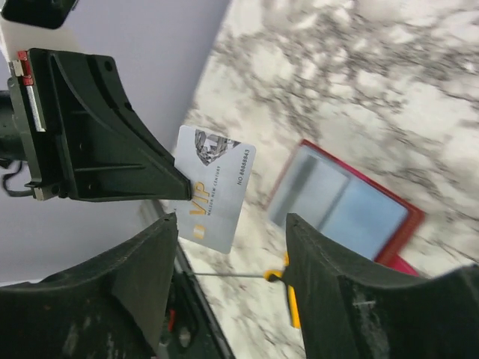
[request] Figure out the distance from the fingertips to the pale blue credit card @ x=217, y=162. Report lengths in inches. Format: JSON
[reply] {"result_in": 2.2}
